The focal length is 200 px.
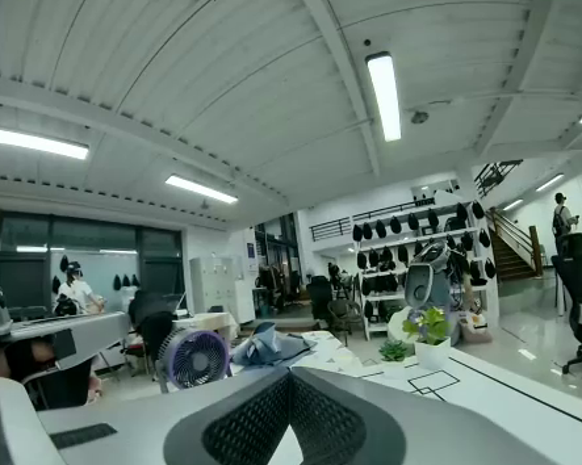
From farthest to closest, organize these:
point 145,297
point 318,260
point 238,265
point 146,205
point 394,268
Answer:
point 318,260, point 238,265, point 146,205, point 394,268, point 145,297

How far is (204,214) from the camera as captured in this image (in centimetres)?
442.9

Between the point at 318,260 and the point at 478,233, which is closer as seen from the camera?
the point at 478,233

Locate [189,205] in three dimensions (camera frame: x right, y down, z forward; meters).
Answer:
(-2.035, -0.589, 3.837)

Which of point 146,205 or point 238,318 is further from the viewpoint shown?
point 238,318

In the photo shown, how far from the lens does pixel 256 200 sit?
4199mm

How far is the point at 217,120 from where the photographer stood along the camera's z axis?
6.766 feet

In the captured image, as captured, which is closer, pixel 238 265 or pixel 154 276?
pixel 154 276

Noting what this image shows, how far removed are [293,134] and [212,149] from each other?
105.9 cm

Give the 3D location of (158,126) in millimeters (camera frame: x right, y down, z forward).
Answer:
(-1437, -1210, 1899)

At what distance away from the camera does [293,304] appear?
562.8 centimetres

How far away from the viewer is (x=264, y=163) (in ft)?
9.78

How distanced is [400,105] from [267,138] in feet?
5.45

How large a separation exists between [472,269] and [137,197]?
5.43m

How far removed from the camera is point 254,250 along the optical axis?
558.7cm

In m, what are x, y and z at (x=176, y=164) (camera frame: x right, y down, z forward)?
(-1.598, -0.998, 2.606)

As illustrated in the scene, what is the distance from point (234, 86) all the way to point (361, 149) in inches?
79.70

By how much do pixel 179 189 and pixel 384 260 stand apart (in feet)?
11.61

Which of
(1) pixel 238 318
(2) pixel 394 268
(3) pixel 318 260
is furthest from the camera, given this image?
(3) pixel 318 260

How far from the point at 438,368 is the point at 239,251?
528.2 centimetres

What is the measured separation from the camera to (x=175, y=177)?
2.29 metres

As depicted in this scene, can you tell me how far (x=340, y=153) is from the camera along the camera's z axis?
3007 mm

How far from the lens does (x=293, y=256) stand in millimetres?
6254
